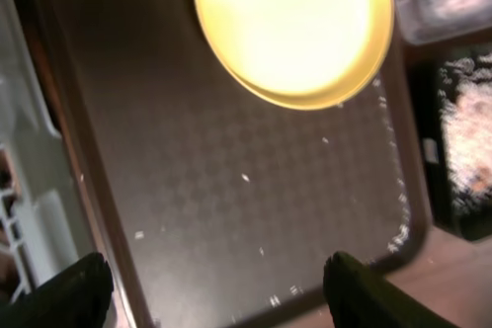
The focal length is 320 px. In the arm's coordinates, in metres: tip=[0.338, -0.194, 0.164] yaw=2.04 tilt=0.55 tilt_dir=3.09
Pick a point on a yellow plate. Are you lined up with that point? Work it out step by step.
Yellow plate: pixel (297, 31)
Spot straight below the gripper: (151, 200)
Offset right in the image ≈ 0.126 m
Offset up in the image ≈ 0.149 m
Image right, in the arm's axes = (cos(yaw), sin(yaw)) = (cos(2.04), sin(2.04)) = (-0.452, 0.892)
Image up, in the arm's axes = (-sin(yaw), cos(yaw)) = (-0.892, -0.452)
Move = offset right · image right + offset up · image up = 0.126 · (-0.452, 0.892) + 0.149 · (-0.892, -0.452) = (-0.190, 0.045) m
Goal = tip + move = (0.338, -0.194) + (-0.190, 0.045) = (0.148, -0.149) m
Length of the move = √((-0.190)² + 0.045²) = 0.195 m
Lined up (within 0.02 m)? 0.195 ≥ 0.02, so no
